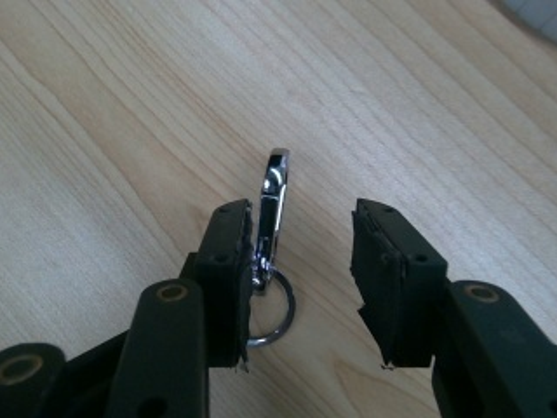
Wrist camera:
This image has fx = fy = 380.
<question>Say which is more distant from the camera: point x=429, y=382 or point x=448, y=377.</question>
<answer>Point x=429, y=382</answer>
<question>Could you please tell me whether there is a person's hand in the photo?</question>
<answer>No, there isn't.</answer>
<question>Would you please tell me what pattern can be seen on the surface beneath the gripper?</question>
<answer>Wood grain lines</answer>
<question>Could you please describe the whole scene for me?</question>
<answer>Two black gripper fingers reach in from the bottom of the view over a light wooden surface. Between them, close to the left finger, lies a shiny silver metal clip with a ring attached. Part of a pale grey object shows at the top right corner.</answer>
